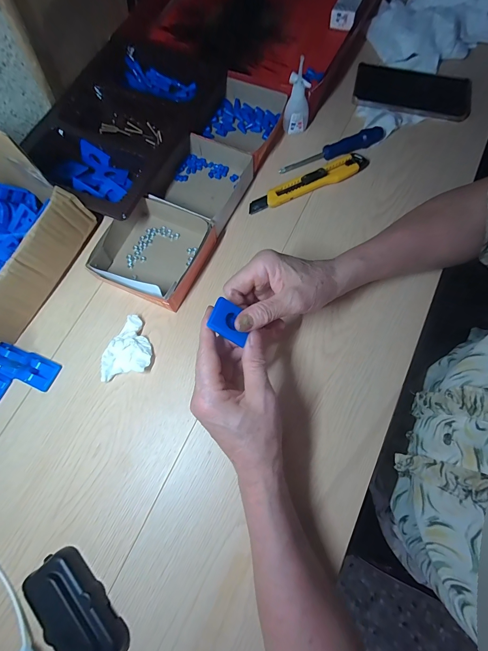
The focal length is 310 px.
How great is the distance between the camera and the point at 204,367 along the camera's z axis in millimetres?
272

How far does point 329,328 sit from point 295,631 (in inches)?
11.02

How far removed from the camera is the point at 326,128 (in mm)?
475

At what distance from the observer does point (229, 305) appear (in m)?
0.297

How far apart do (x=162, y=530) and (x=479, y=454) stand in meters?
0.302

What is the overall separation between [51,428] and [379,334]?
39.3cm

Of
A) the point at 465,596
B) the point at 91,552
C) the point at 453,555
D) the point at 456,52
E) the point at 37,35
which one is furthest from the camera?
the point at 456,52

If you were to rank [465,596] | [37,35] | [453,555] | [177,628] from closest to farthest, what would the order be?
1. [465,596]
2. [453,555]
3. [177,628]
4. [37,35]

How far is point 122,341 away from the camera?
358 mm

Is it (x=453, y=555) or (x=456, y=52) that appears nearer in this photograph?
(x=453, y=555)

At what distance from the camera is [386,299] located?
0.381 meters

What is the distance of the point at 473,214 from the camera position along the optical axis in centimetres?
32.8

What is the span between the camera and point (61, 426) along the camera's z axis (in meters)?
0.343

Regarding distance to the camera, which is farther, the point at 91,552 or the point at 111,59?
the point at 111,59

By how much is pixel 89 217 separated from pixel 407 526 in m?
0.539

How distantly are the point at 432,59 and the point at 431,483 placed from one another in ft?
1.946

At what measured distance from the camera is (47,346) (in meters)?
0.382

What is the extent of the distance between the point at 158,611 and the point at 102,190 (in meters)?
0.485

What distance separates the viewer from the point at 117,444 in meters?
0.334

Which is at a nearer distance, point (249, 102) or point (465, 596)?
point (465, 596)

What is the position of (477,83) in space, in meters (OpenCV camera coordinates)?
(0.358, -0.367, 0.480)

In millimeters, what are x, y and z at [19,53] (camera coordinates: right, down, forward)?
(-280, -339, 414)

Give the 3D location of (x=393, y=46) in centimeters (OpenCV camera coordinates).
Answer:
(22.9, -42.2, 48.7)
